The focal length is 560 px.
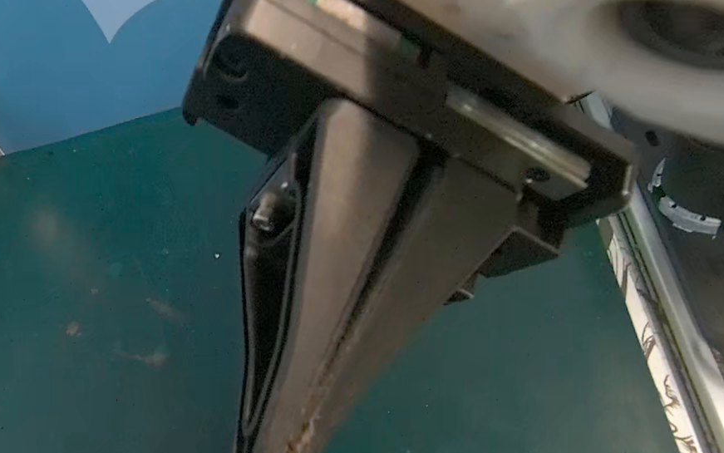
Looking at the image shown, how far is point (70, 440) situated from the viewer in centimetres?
39.2

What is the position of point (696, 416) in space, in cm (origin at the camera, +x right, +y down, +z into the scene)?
(17.8, 10.0, 36.8)

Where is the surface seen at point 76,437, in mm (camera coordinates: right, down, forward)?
(-223, 157, 393)

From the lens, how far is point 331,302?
4.34 inches

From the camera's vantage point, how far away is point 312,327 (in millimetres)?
109

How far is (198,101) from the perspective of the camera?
0.134 metres

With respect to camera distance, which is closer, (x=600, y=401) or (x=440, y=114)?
(x=440, y=114)

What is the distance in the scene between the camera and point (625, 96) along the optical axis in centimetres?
8.5

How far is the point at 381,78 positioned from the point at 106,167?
0.577m

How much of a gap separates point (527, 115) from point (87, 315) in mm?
454

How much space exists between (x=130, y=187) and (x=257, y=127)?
49.7 centimetres

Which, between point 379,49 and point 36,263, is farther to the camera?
point 36,263

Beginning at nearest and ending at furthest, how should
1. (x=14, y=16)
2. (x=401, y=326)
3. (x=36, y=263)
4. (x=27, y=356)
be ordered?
(x=401, y=326), (x=27, y=356), (x=36, y=263), (x=14, y=16)

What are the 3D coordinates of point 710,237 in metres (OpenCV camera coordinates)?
(0.203, 0.009, 0.416)

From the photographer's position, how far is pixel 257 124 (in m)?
0.136

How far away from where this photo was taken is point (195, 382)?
412 mm

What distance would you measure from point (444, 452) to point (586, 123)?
270 mm

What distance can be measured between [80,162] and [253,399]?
607mm

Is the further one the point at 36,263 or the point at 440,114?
the point at 36,263

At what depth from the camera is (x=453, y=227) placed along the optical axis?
12.0cm

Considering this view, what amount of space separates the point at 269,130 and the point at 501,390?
0.295 metres

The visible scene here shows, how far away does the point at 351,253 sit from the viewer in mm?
113

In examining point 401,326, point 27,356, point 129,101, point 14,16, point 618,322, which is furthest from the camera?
point 129,101
